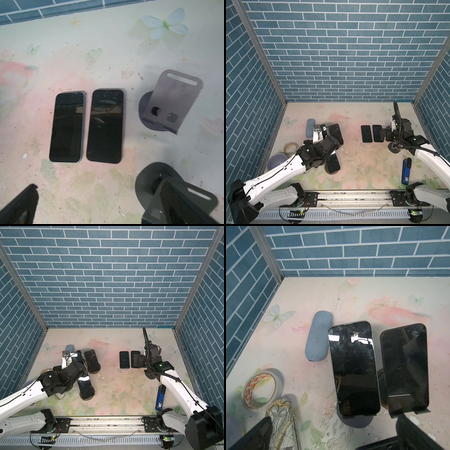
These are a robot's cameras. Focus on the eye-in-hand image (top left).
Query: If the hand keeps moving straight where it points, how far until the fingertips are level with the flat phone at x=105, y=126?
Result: 16.5 cm or so.
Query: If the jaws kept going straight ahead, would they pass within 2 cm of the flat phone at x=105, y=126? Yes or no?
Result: No.
